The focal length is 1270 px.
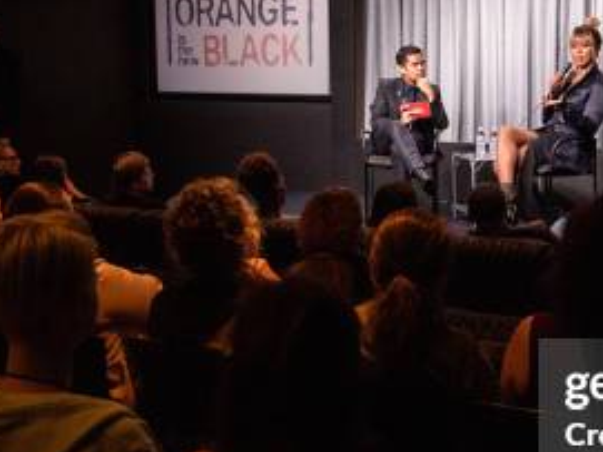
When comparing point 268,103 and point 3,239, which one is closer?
point 3,239

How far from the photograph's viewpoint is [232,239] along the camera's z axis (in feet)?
10.5

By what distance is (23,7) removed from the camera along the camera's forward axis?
1186 centimetres

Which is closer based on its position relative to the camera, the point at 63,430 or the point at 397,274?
the point at 63,430

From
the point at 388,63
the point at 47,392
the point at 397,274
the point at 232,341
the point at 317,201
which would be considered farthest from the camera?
the point at 388,63

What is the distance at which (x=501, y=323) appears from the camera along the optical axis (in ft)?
12.6

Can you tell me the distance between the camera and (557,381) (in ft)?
8.43

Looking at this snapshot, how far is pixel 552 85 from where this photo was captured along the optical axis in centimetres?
834

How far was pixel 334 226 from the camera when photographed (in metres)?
3.63

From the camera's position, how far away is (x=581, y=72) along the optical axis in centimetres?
820

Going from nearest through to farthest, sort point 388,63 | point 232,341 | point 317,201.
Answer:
point 232,341, point 317,201, point 388,63

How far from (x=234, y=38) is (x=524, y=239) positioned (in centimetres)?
744

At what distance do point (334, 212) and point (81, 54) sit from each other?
29.6 feet

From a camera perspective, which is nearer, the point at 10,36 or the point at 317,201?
the point at 317,201

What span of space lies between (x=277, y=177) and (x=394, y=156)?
398 centimetres

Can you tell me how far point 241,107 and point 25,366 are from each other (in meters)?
9.75

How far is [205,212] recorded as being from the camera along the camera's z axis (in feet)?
10.5

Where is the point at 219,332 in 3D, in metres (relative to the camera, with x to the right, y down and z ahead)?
(-0.20, 0.26, 3.11)

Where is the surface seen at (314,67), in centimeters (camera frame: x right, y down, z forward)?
(12, -138, 1113)

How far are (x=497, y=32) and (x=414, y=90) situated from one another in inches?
57.8

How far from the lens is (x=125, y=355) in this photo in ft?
10.8

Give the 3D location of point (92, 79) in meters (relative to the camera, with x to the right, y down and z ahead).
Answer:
(-1.98, -1.39, 12.34)

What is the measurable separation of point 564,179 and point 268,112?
3.77m
